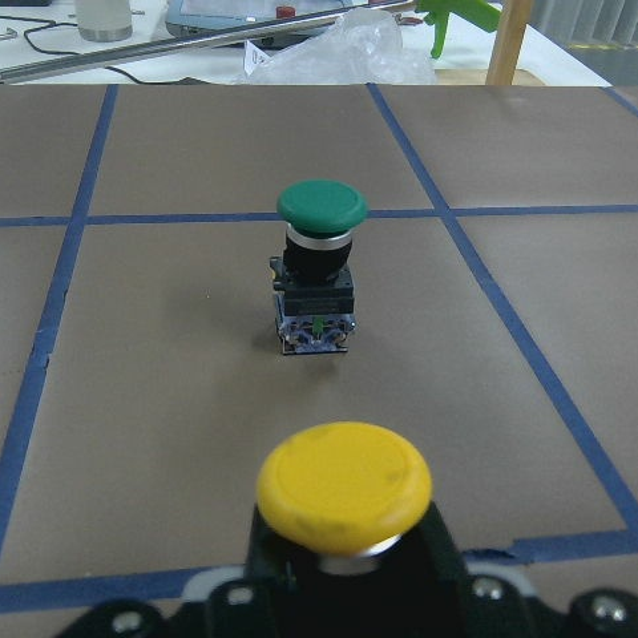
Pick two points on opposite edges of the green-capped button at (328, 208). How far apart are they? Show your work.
Actual size ≈ 3.8 cm
Edge pixels: (278, 208), (367, 208)
Apparent size = 367 - 278 = 89 px
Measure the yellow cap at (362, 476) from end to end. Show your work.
Actual size ≈ 3.8 cm
Edge pixels: (267, 523), (416, 451)
Apparent size = sqrt((416 - 267)^2 + (523 - 451)^2) = 165 px
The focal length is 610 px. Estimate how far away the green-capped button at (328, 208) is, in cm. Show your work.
Distance = focal length * actual size / apparent size = 610 * 3.8 / 89 = 26.0 cm
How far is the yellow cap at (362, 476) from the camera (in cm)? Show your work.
Distance = focal length * actual size / apparent size = 610 * 3.8 / 165 = 14.0 cm
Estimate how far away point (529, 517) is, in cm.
23.5
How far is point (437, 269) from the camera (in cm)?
36.0
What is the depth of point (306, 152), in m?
0.474
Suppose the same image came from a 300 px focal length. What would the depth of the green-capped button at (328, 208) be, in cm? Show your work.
Distance = focal length * actual size / apparent size = 300 * 3.8 / 89 = 12.8 cm
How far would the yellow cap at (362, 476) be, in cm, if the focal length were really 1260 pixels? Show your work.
Distance = focal length * actual size / apparent size = 1260 * 3.8 / 165 = 29.0 cm
